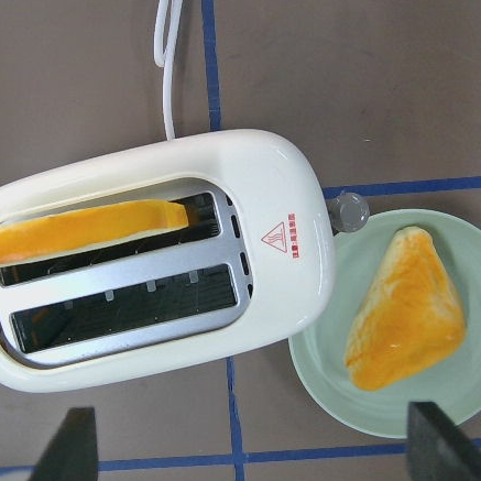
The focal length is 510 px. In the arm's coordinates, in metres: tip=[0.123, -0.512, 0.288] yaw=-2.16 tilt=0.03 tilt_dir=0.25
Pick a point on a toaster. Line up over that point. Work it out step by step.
Toaster: pixel (219, 287)
Where the gripper would land: (238, 316)
Offset right in the image ≈ -0.011 m
Offset up in the image ≈ 0.009 m
Image right, in the arm's axes = (cos(yaw), sin(yaw)) = (cos(-2.16), sin(-2.16)) = (-0.556, -0.831)
Image up, in the arm's axes = (-sin(yaw), cos(yaw)) = (0.831, -0.556)
Move = offset right * image right + offset up * image up = -0.011 * (-0.556, -0.831) + 0.009 * (0.831, -0.556) = (0.014, 0.004) m
Goal = tip + move = (0.123, -0.512) + (0.014, 0.004) = (0.137, -0.508) m
Distance to move = sqrt(0.014^2 + 0.004^2) = 0.015 m
Lined up already (within 0.02 m)? 0.015 < 0.02, so yes
